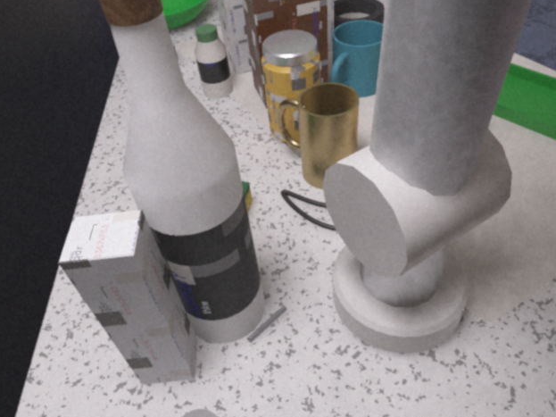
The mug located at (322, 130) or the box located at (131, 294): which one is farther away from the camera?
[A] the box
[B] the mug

B

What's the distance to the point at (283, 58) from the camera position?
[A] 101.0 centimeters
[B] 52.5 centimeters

B

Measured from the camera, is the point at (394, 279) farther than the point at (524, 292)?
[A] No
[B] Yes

A

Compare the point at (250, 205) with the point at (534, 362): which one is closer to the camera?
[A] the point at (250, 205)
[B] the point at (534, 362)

B

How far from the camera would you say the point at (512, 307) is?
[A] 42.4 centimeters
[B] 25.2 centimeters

A

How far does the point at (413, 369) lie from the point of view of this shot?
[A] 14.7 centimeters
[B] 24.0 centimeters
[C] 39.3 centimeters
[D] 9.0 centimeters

C

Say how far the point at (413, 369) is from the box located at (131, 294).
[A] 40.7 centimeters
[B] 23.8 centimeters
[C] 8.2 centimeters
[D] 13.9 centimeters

B

